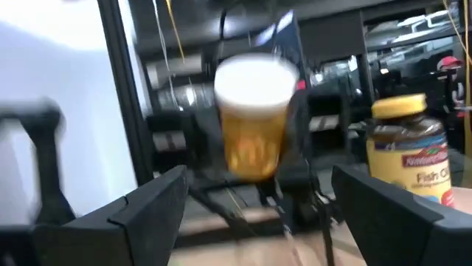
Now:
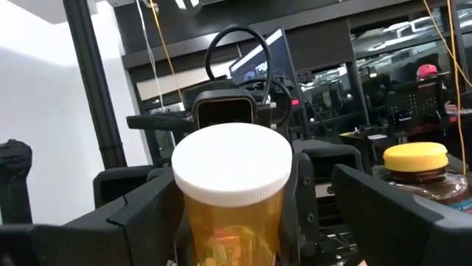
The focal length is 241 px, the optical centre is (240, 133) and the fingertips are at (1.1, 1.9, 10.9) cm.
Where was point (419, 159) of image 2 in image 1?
[400, 105]
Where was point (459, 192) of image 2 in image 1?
[431, 131]
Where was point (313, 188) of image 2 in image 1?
[311, 118]
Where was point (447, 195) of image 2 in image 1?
[420, 133]
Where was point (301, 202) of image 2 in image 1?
[301, 129]
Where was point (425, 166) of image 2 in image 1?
[404, 111]
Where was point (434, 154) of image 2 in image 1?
[412, 102]
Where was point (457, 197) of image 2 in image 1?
[428, 135]
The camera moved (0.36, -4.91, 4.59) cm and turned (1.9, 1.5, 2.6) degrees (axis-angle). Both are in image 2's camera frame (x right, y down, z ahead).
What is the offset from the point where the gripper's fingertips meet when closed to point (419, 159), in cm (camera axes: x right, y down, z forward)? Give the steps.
In image 1: (400, 105)
Lens distortion: small
Without the rotation = (400, 105) rotated by (-1.9, -1.5, -2.6) degrees = (389, 107)
Parallax in y = 107 - 159 = -52 px
Pixels from centre = 107 - 133 = -26 px
Depth = (focal length * move down - pixels from centre * move ahead) / parallax = (241 * (-4.91) - (-26) * 4.59) / (-52) = (-1183.31 - (-119.34)) / (-52) = -1063.97 / (-52) = 20.5 cm
Right of the camera = (x - centre x) * depth / focal length = (419 - 240) * 20.5 / 241 = 15.2 cm
Down from the camera = (y - centre y) * depth / focal length = (159 - 133) * 20.5 / 241 = 2.2 cm
From the fingertips = (right, down, depth) - fingertips = (15.2, 2.2, 20.5) - (1.1, 1.9, 10.9) = (14.1, 0.3, 9.6) cm
Would the fingertips close on that exact spot? no
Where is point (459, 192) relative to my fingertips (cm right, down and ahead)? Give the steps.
In image 1: (431, 131)
Lens distortion: small
Without the rotation = (431, 131) rotated by (-1.9, -1.5, -2.6) degrees = (421, 131)
Parallax in y = 131 - 192 = -61 px
Pixels from centre = 131 - 133 = -2 px
Depth = (focal length * move down - pixels from centre * move ahead) / parallax = (241 * (-4.91) - (-2) * 4.59) / (-61) = (-1183.31 - (-9.18)) / (-61) = -1174.13 / (-61) = 19.2 cm
Right of the camera ≈ 17.7 cm
Down from the camera ≈ 4.8 cm
From the fingertips = (right, down, depth) - fingertips = (17.7, 4.8, 19.2) - (1.1, 1.9, 10.9) = (16.6, 2.9, 8.3) cm
Would the fingertips close on that exact spot? no
